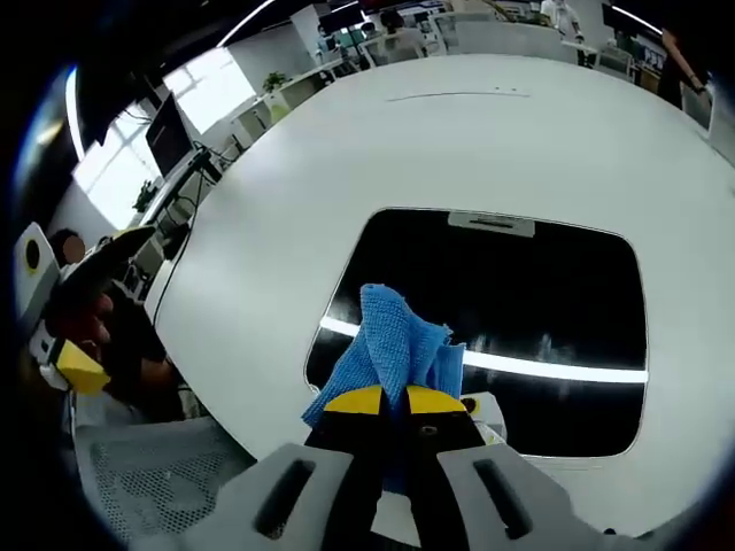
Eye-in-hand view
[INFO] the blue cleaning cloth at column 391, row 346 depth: 108 millimeters
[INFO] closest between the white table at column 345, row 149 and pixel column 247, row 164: the white table at column 345, row 149
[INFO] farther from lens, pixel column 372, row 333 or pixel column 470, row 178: pixel column 470, row 178
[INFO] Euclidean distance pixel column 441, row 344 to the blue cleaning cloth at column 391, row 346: 26 millimeters
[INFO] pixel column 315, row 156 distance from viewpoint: 338 millimeters
